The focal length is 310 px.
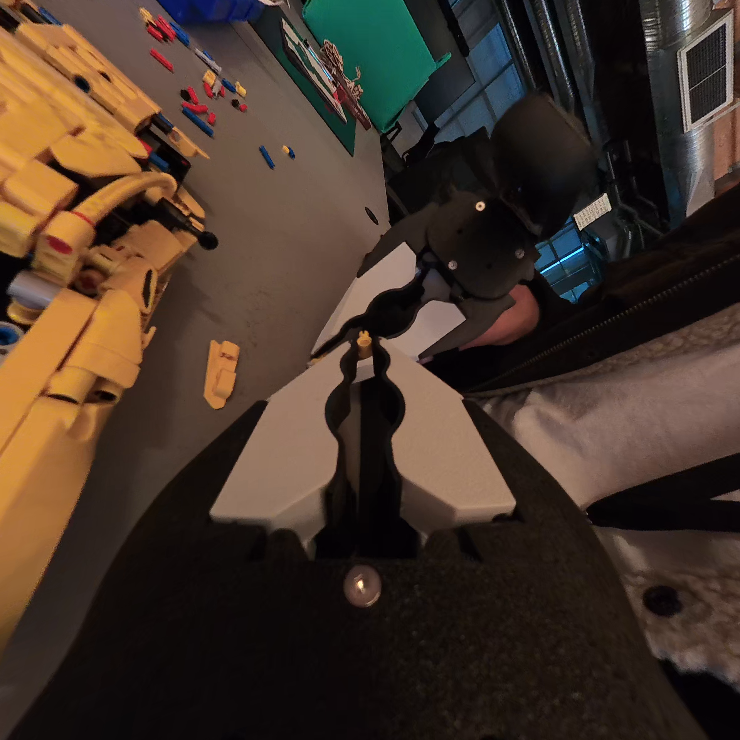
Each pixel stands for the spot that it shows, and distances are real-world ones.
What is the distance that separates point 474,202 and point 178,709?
24.2cm

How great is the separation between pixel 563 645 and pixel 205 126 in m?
0.357

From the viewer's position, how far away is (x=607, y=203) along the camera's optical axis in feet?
10.475

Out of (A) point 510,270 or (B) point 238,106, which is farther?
(B) point 238,106

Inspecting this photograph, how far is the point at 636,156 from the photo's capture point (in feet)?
13.838

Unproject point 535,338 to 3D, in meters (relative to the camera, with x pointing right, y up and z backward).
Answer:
(0.145, 0.027, -0.271)

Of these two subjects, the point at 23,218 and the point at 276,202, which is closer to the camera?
the point at 23,218

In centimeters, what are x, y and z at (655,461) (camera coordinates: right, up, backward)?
(17.6, -5.6, -19.1)

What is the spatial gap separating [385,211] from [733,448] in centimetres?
64.1

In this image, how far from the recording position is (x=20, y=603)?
0.197ft

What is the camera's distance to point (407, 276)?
0.210 m

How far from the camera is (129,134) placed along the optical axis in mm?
98

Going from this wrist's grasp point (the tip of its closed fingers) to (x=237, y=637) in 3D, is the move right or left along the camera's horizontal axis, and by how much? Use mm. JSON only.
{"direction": "left", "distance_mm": 19}

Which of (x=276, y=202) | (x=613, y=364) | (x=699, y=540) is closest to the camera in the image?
(x=699, y=540)

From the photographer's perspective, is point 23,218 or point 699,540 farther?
point 699,540

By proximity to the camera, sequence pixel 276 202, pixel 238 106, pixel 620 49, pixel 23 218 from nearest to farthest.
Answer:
pixel 23 218
pixel 276 202
pixel 238 106
pixel 620 49

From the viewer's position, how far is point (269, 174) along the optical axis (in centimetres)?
31.6

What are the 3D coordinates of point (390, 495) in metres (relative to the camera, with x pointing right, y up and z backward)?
(0.013, -0.080, -0.199)

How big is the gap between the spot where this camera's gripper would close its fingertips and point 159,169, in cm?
13.8

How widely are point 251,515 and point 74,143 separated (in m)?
0.108

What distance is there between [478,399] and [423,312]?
0.426 ft

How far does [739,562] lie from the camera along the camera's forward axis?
14.4cm

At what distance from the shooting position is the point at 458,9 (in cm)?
484.3

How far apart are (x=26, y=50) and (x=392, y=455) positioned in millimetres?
148

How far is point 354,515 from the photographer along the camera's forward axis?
0.630 ft

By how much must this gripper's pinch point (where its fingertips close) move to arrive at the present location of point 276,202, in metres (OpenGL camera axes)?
(-0.090, 0.147, -0.146)

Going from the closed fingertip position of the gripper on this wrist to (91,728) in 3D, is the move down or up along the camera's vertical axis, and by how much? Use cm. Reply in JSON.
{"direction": "down", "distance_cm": 5.7}
